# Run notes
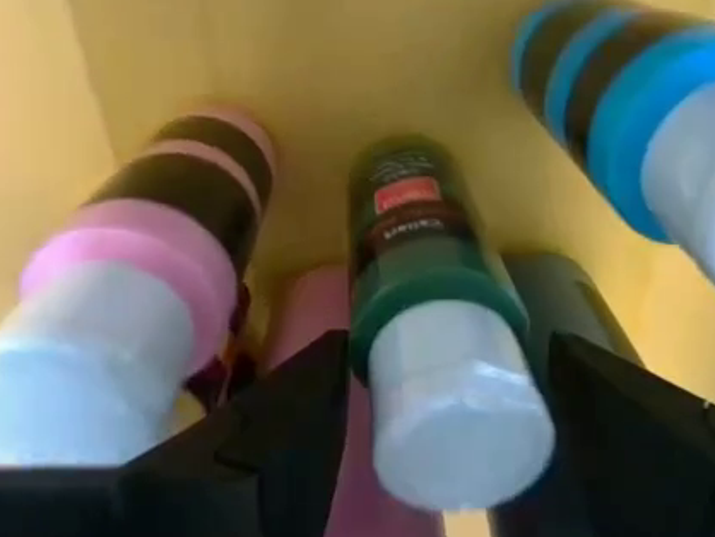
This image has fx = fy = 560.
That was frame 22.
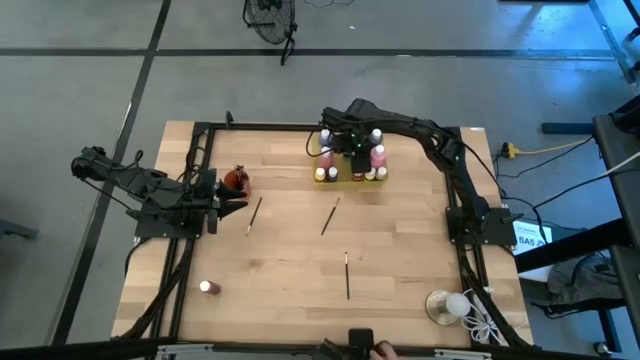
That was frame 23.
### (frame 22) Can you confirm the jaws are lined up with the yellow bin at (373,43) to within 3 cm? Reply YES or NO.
NO

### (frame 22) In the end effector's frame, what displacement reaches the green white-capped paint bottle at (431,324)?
left by 0.6 cm, up by 1.7 cm, back by 1.9 cm

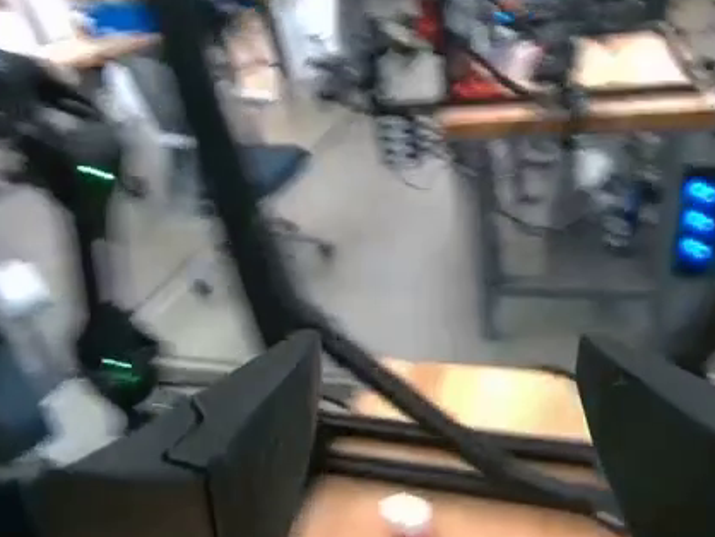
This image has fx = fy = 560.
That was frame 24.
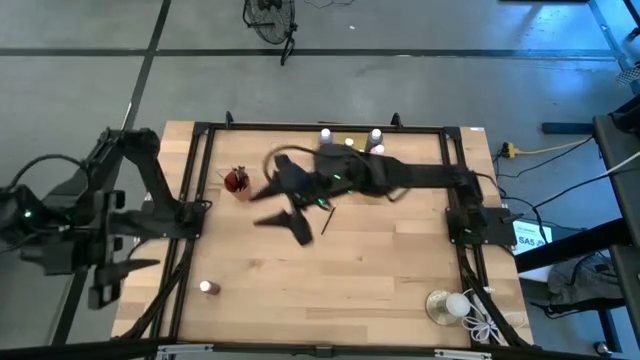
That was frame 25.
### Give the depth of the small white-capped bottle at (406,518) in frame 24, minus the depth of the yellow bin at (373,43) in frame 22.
29.7 cm

